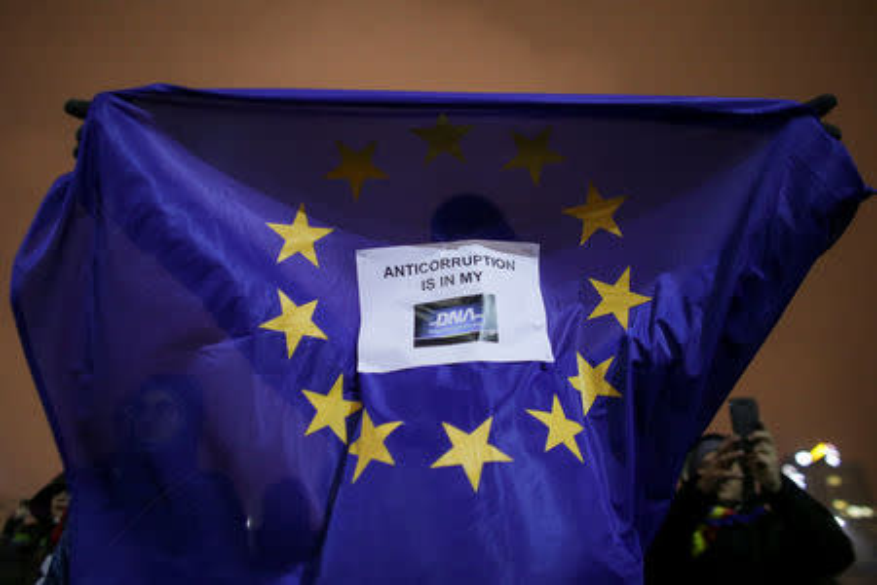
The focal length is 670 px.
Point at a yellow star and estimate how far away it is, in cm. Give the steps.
Position in the image: (470, 451)
Endpoints: (433, 465), (507, 455)
Span in pixels = √((507 − 433)² + (465 − 455)²) = 75 px
Actual span ≈ 12.0 cm
Distance = focal length × actual span ÷ span in pixels = 670 × 12.0 ÷ 75 = 107.2 cm
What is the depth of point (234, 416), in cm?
106.5
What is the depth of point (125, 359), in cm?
108.8
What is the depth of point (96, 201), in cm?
112.8
